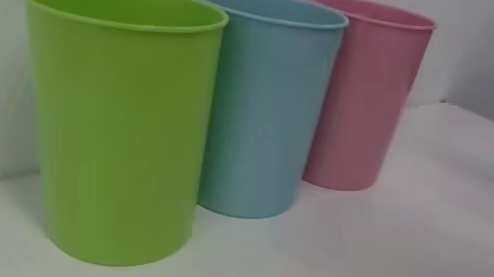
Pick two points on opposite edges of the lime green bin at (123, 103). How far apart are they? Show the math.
Physical span ≈ 13.8 cm
Opposite edges: (38, 115), (205, 136)
Span in pixels = √((205 - 38)² + (136 - 115)²) = 168 px
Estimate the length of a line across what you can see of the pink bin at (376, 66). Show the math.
Physical span ≈ 26.3 cm
Opposite edges: (364, 187), (374, 2)
Span in pixels = √((374 - 364)² + (187 - 2)²) = 185 px
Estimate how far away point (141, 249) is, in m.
0.42
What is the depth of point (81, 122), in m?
0.35
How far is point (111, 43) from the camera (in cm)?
31.2
